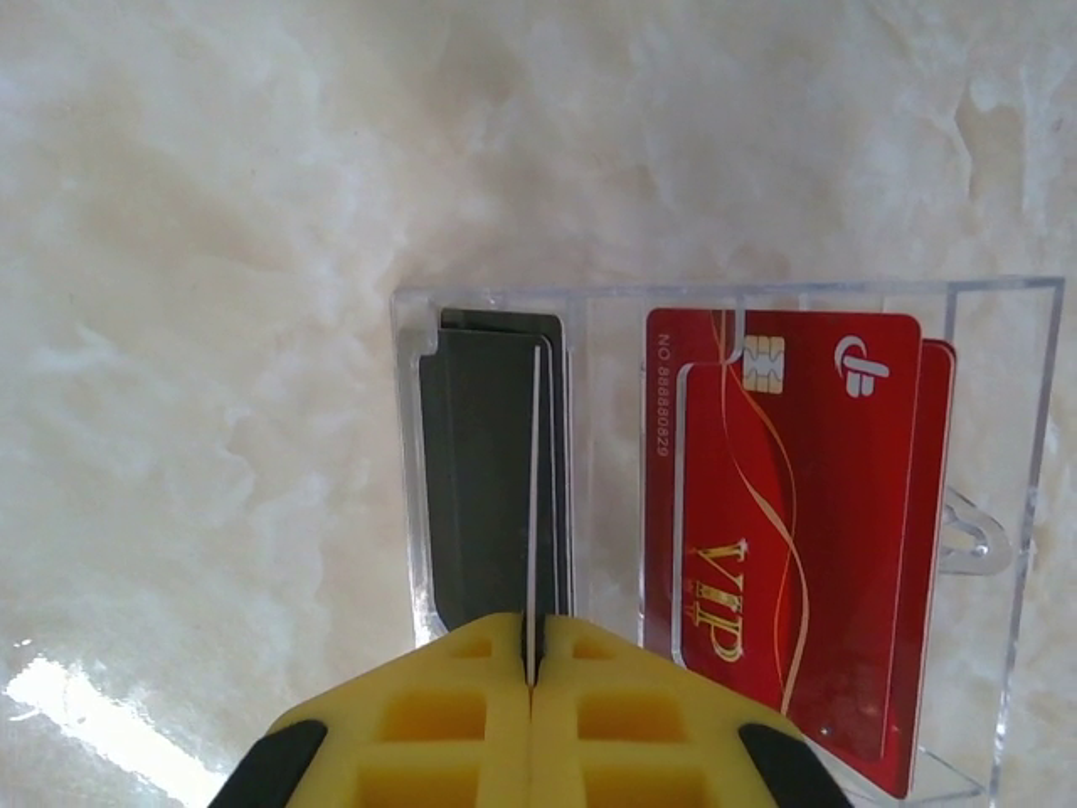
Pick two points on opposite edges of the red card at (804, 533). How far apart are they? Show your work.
Real span: about 5.4 cm
Edge pixels: (647, 528), (903, 537)
Span in pixels = sqrt((903 - 647)^2 + (537 - 528)^2) = 256 px
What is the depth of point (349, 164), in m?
0.165
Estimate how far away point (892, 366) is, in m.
0.111
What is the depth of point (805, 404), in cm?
12.2
